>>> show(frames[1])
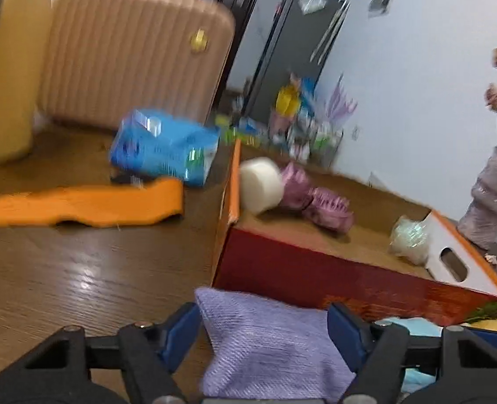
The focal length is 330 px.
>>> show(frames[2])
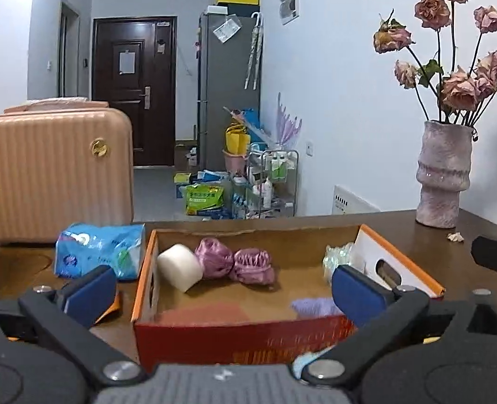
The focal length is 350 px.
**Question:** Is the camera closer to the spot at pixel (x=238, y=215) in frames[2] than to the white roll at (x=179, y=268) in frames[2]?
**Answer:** nope

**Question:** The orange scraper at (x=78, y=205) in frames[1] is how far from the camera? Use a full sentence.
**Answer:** Seen from the camera, the orange scraper at (x=78, y=205) in frames[1] lies at a depth of 29.1 cm.

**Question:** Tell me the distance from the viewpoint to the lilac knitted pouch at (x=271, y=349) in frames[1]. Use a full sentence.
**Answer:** The distance between the lens and the lilac knitted pouch at (x=271, y=349) in frames[1] is 17.3 cm.

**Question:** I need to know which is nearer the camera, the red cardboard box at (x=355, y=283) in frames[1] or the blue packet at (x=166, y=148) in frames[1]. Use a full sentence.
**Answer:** In the depth comparison of the red cardboard box at (x=355, y=283) in frames[1] and the blue packet at (x=166, y=148) in frames[1], the closer one is the red cardboard box.

